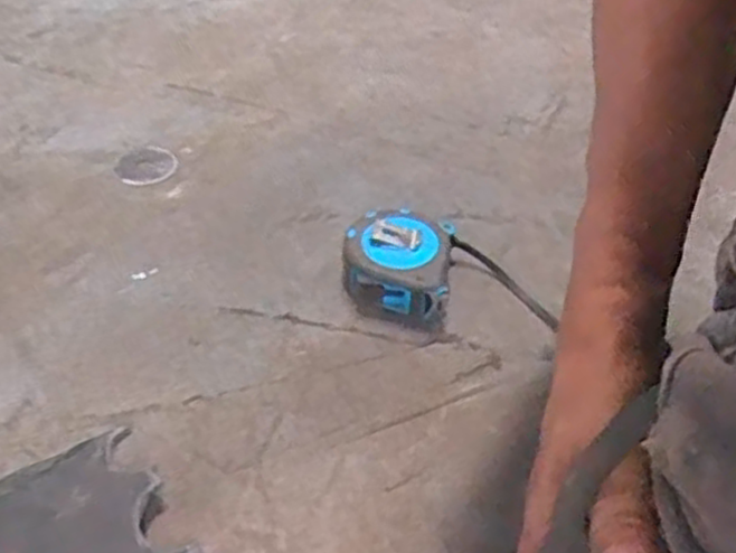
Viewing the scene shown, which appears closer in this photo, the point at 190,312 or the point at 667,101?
the point at 667,101

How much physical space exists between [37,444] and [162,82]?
16.96 inches

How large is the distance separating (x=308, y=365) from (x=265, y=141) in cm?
27.5

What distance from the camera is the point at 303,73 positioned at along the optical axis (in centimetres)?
84.9

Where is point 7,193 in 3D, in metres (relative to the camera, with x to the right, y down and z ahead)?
(-0.301, -0.070, 0.718)

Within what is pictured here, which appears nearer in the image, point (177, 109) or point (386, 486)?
point (386, 486)

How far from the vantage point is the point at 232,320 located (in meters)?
0.61

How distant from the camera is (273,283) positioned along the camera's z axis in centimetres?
63.8

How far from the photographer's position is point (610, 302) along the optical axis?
38.5 centimetres

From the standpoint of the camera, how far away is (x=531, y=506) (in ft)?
1.28

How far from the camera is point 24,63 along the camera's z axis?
867mm

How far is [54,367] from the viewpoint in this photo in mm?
582

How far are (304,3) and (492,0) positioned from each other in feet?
0.71

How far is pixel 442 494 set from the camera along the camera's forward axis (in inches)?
20.35

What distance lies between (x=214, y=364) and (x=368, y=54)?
42.2 centimetres

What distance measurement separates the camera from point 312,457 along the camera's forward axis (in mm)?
533

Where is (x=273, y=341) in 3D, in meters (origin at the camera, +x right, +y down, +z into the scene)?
(-0.066, 0.046, 0.599)

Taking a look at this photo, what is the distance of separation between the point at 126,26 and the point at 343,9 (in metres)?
0.24

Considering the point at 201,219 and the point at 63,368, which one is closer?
the point at 63,368

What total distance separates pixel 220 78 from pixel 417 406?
44.3cm

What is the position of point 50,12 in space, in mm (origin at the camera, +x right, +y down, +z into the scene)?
(-353, -294, 954)

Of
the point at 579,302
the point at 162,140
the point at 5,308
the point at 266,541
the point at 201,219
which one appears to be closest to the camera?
the point at 579,302

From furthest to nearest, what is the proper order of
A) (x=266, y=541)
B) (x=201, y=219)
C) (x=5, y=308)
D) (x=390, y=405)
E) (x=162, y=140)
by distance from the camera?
(x=162, y=140), (x=201, y=219), (x=5, y=308), (x=390, y=405), (x=266, y=541)
